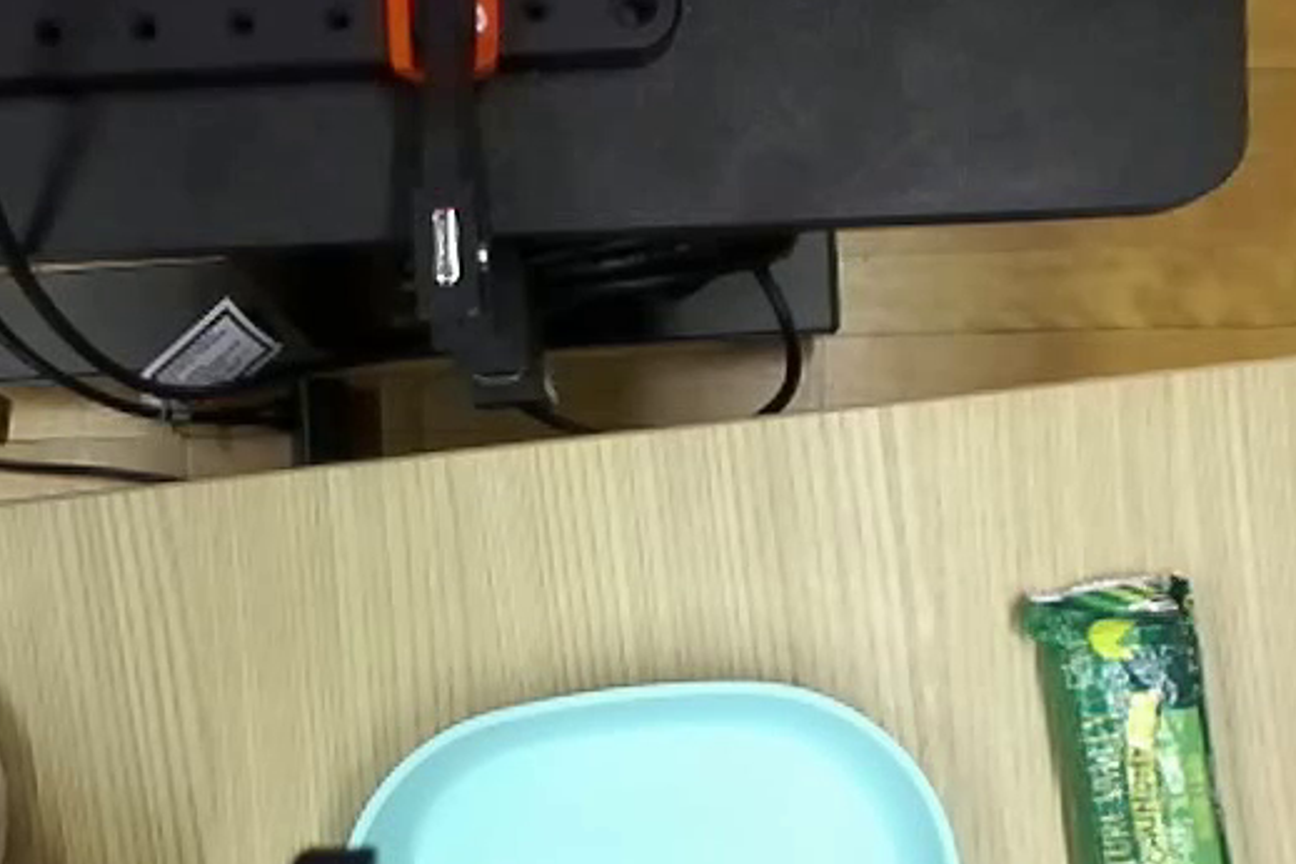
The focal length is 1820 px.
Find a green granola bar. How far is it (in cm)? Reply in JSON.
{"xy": [1119, 648], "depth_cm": 53.1}
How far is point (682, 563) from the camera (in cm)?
55.5
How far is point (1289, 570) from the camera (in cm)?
55.2
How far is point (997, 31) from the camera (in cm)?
50.1
